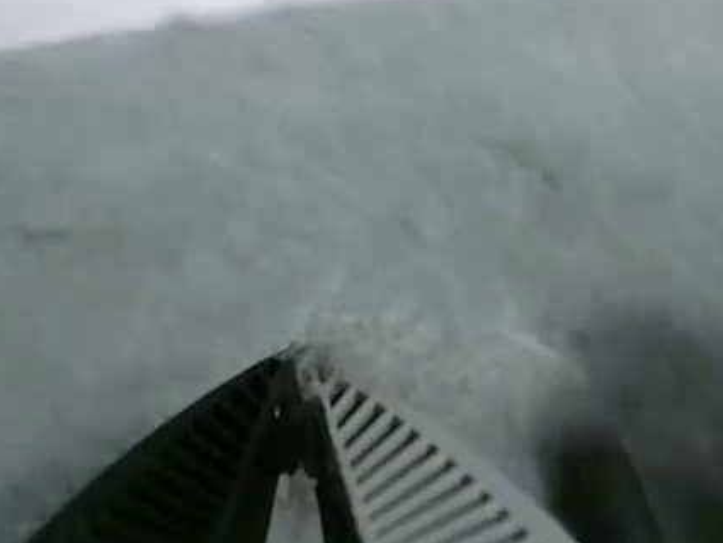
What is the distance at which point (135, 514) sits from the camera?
93 mm

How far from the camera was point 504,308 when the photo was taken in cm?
25.4

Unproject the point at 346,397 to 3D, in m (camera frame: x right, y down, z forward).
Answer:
(-0.002, 0.020, 0.121)

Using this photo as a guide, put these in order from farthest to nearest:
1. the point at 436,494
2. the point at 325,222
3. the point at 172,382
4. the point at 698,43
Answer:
the point at 698,43 → the point at 325,222 → the point at 172,382 → the point at 436,494

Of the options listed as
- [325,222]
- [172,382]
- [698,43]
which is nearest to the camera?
[172,382]

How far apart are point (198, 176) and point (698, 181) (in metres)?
0.20

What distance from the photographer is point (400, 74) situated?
1.196 ft

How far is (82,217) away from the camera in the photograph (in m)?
0.31

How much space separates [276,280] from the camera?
27.2cm

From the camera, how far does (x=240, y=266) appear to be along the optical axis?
279mm

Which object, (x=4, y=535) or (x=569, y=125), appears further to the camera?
(x=569, y=125)

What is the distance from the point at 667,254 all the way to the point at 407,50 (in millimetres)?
175

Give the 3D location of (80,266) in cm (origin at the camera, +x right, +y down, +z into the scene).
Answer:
(-10.5, -0.2, 28.6)

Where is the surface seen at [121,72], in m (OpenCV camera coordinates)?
(-0.121, -0.101, 0.383)

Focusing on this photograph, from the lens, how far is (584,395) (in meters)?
0.23

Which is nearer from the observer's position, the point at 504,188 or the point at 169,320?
the point at 169,320

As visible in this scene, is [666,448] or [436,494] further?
[666,448]

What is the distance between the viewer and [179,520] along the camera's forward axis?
0.09 meters

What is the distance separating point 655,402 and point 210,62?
270mm

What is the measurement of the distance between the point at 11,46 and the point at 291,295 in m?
0.25

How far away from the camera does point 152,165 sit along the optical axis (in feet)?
1.07

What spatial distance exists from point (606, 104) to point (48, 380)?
249 millimetres

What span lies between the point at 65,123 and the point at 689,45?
0.970 feet
